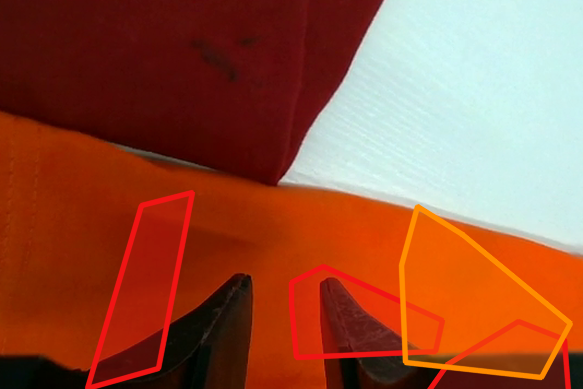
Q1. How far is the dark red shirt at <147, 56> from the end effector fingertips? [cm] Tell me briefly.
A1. I'd put it at 8.6 cm.

